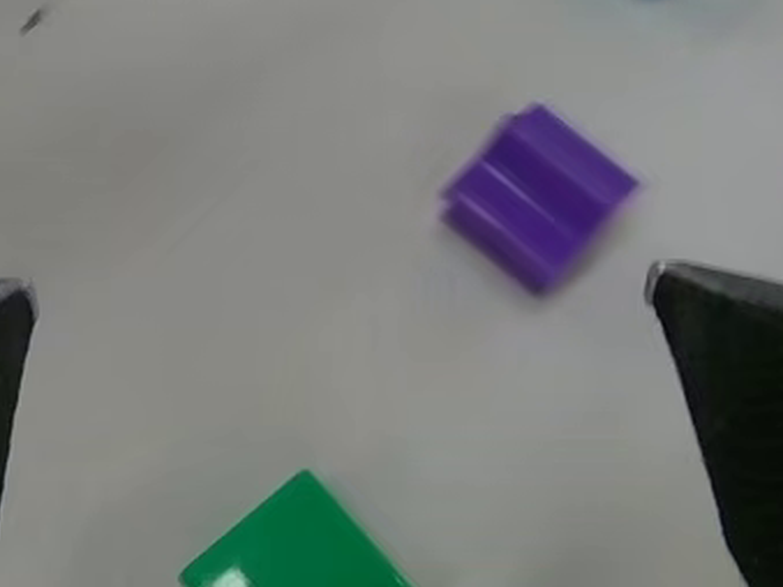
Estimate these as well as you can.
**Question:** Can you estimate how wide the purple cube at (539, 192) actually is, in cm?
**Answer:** 2.9 centimetres

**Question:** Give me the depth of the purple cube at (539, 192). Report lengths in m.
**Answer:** 0.188 metres

